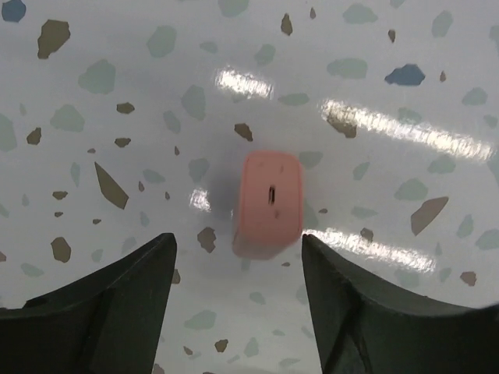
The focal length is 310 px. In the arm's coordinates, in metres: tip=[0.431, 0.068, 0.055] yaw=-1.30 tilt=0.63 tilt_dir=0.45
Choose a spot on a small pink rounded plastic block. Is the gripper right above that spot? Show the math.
Small pink rounded plastic block: pixel (269, 204)
Spot straight below the gripper: (248, 215)
Error right in the picture ≈ 0.015 m
Error up in the picture ≈ 0.019 m
Picture right, in the arm's axes = (cos(yaw), sin(yaw)) = (cos(-1.30), sin(-1.30)) = (0.267, -0.964)
Picture up, in the arm's axes = (-sin(yaw), cos(yaw)) = (0.964, 0.267)
Move = error right × picture right + error up × picture up = 0.015 × (0.267, -0.964) + 0.019 × (0.964, 0.267) = (0.022, -0.009) m
Goal = tip + move = (0.431, 0.068) + (0.022, -0.009) = (0.453, 0.059) m
Distance to move = √(0.022² + (-0.009)²) = 0.024 m
Lined up (within 0.02 m)? 0.024 ≥ 0.02, so no
